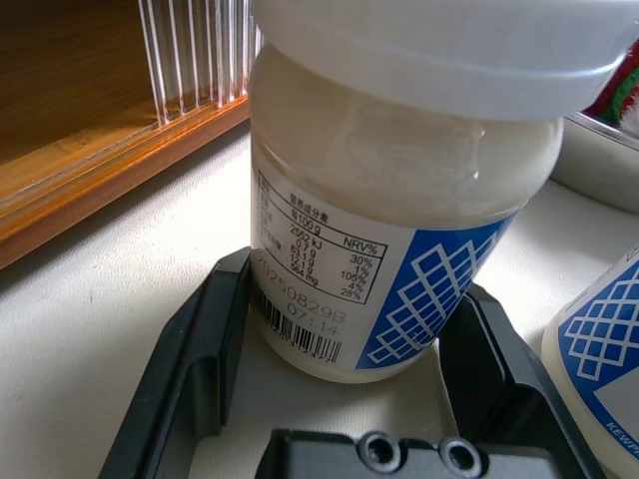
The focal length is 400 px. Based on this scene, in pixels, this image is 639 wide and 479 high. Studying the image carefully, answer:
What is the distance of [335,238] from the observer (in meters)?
0.064

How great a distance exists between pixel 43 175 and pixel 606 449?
0.168 m

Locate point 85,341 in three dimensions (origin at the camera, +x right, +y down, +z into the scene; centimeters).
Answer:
(-6.2, 2.7, 10.3)

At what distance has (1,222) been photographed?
4.15 inches

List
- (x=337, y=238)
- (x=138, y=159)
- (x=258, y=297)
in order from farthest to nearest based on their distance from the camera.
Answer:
(x=138, y=159), (x=258, y=297), (x=337, y=238)

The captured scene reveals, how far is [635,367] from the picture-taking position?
79 mm

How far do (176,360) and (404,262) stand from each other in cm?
4.2

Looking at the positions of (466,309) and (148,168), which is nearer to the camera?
(466,309)

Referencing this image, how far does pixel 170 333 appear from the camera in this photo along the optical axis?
72mm

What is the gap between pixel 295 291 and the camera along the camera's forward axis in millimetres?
77

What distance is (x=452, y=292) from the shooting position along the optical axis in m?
0.076

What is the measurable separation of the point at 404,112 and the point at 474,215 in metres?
0.020

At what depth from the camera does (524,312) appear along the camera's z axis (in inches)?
5.10

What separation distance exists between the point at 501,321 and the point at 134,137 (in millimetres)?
130

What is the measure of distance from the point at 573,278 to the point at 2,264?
18.7cm

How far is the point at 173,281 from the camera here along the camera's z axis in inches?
4.75

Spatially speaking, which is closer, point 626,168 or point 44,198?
point 44,198

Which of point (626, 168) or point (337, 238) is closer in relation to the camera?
point (337, 238)

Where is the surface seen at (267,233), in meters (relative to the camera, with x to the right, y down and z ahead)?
(-0.010, -0.002, 0.074)

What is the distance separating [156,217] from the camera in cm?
14.0

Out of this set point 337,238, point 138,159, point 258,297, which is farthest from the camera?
point 138,159

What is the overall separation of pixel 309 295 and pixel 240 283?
1.9 centimetres

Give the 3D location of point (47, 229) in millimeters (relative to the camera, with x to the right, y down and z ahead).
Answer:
(-80, -4, 114)
